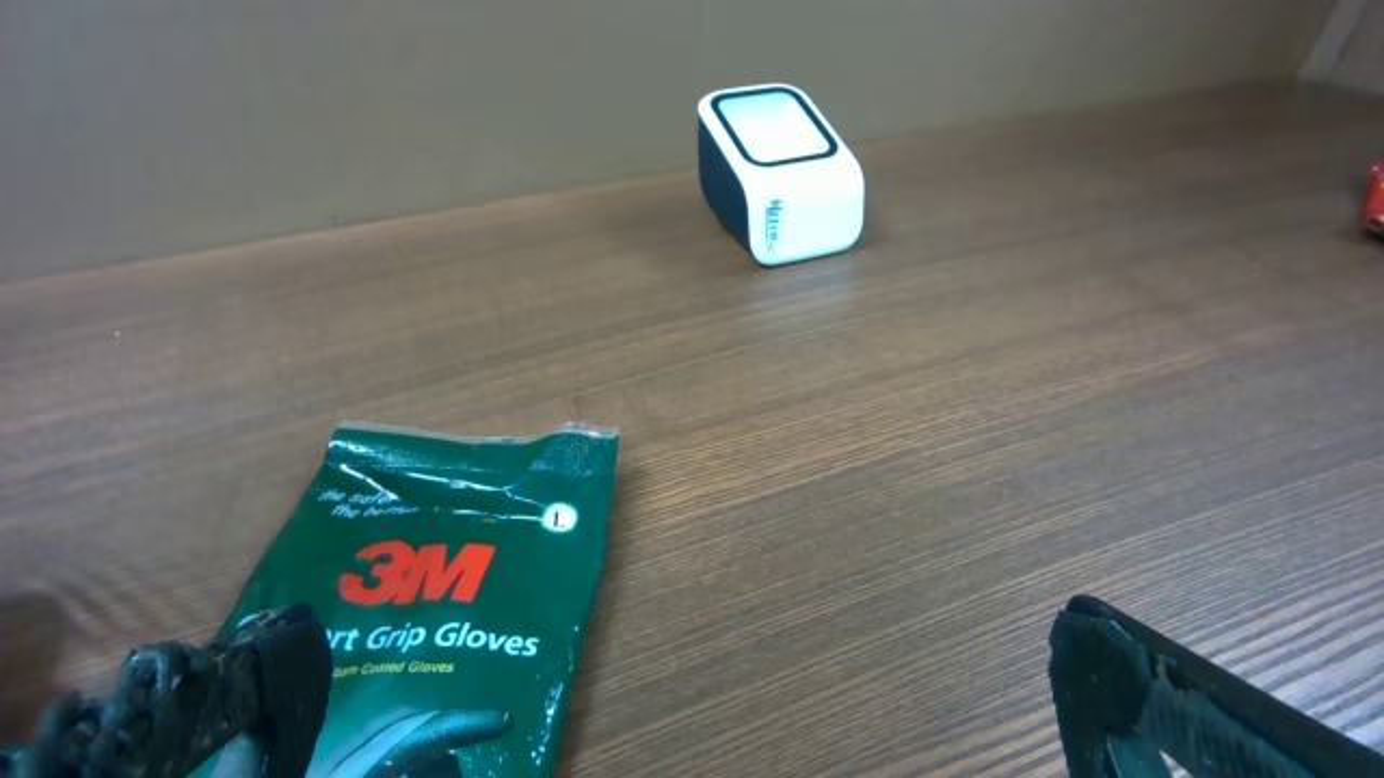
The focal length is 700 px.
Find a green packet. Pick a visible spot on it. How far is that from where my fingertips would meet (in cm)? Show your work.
Where the fingertips would meet: pixel (688, 638), depth: about 9.5 cm
Green packet: pixel (440, 543), depth: about 28.0 cm
Ahead = object depth - fingertip depth = 28.0 - 9.5 = 18.5 cm
Right of the fingertips: about -10.1 cm
Down from the fingertips: about 2.7 cm
Total distance = sqrt(ahead^2 + right^2 + down^2) = sqrt(18.5^2 + (-10.1)^2 + 2.7^2) = 21.2 cm
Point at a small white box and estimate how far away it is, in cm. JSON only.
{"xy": [781, 173], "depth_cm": 46.1}
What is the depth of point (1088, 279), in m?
0.47
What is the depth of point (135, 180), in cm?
48.6
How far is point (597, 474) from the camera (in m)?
0.30
